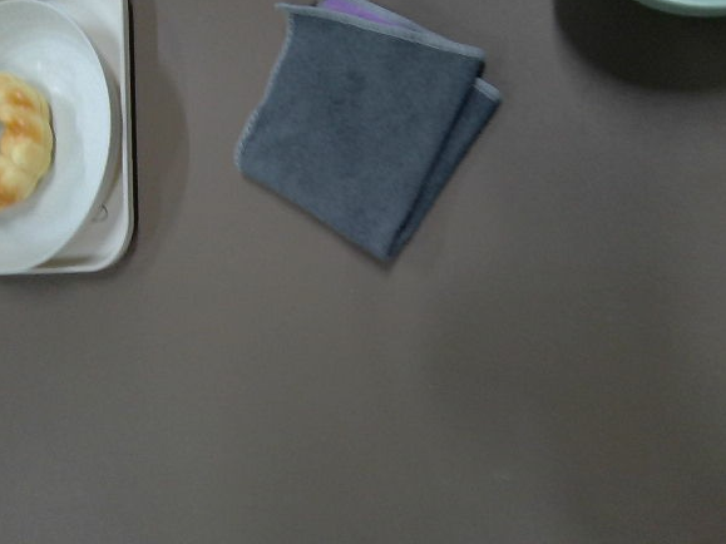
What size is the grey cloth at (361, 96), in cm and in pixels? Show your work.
Real size ≈ 12.6 cm
Edge pixels: (296, 202), (409, 21)
Size in pixels = √((409 − 296)² + (202 − 21)²) = 213 px
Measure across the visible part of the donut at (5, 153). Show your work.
Real size ≈ 10.1 cm
Edge pixels: (5, 73), (5, 207)
Size in pixels = 207 − 73 = 134 px
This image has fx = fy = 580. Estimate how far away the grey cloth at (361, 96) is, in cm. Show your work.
Depth = focal length × real size ÷ size in pixels = 580 × 12.6 ÷ 213 = 34.3 cm
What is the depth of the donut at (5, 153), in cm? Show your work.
Depth = focal length × real size ÷ size in pixels = 580 × 10.1 ÷ 134 = 43.7 cm
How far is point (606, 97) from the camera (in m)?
0.305
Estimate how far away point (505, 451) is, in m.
0.319
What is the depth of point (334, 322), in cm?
35.8
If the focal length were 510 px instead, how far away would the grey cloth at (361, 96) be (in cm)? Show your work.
Depth = focal length × real size ÷ size in pixels = 510 × 12.6 ÷ 213 = 30.2 cm
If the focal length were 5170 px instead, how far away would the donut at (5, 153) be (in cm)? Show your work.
Depth = focal length × real size ÷ size in pixels = 5170 × 10.1 ÷ 134 = 389.7 cm
